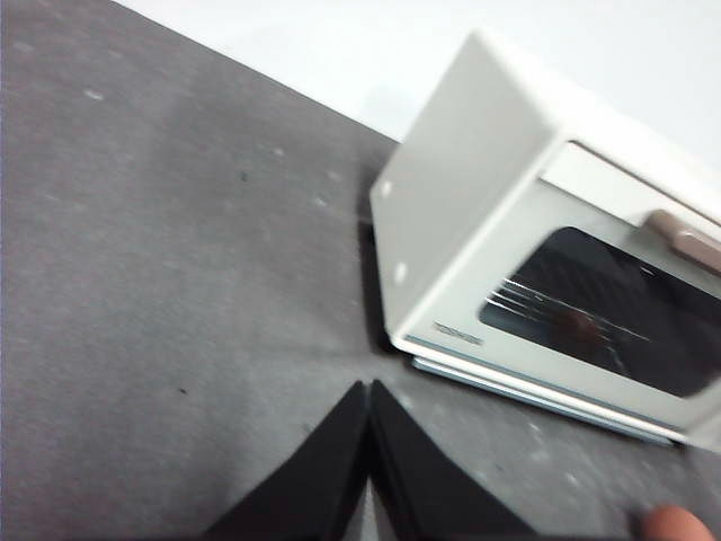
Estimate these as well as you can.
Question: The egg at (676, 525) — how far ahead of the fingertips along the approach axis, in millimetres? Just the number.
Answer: 169

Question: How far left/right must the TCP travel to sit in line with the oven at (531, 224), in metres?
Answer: right: 0.092

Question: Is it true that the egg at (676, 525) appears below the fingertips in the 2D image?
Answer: yes

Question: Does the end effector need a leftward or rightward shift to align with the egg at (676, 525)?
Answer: right

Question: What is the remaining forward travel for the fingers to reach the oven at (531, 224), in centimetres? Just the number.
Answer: 18.1

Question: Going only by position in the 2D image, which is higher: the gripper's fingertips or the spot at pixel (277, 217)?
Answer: the spot at pixel (277, 217)

